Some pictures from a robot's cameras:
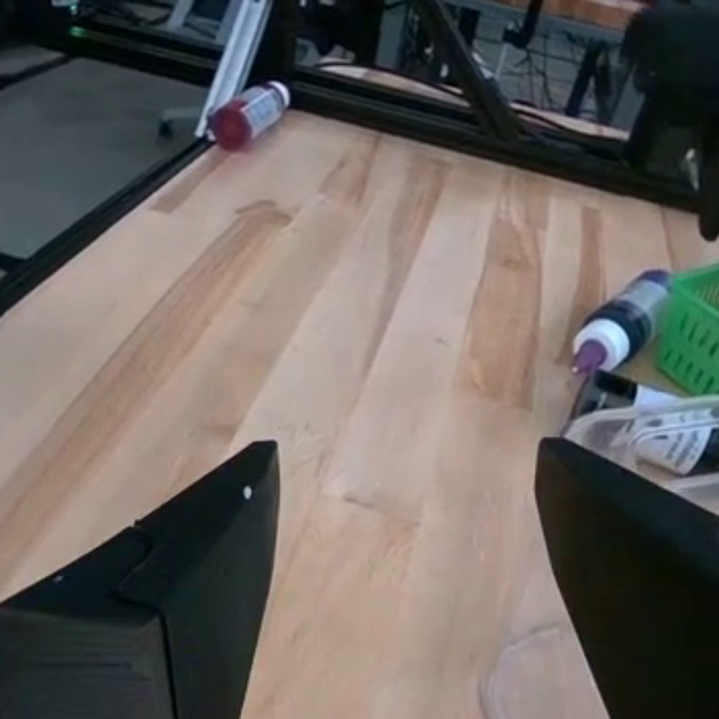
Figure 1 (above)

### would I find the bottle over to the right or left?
right

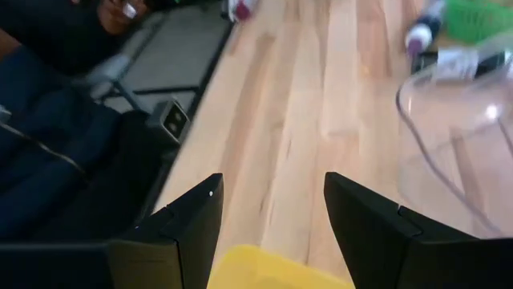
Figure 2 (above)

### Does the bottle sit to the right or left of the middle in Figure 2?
right

